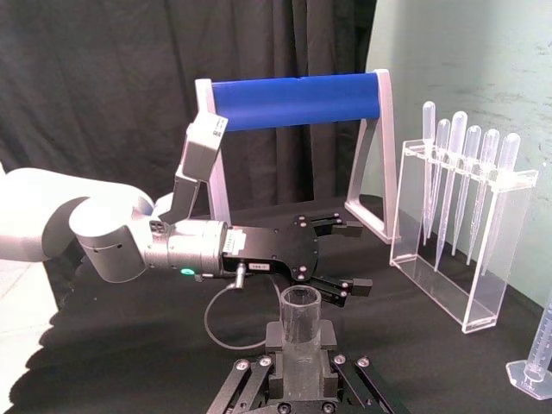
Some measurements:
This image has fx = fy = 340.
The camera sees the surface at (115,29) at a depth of 100.4 centimeters.
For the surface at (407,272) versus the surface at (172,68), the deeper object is the surface at (172,68).
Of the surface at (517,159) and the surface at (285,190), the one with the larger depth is the surface at (285,190).
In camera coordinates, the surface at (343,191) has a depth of 90.4 centimeters.
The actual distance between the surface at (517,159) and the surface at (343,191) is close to 38.8 centimeters.
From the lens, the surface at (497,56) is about 72.7 centimeters away.
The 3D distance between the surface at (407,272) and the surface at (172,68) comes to 93.2 centimeters.
